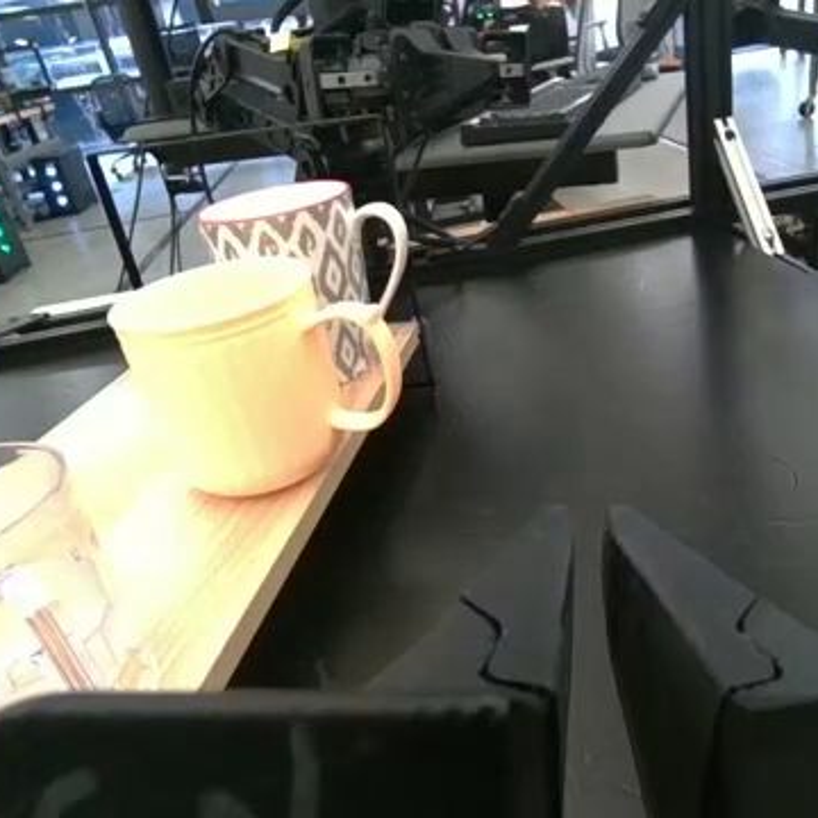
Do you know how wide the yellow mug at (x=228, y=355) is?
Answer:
That'd be about 107 mm.
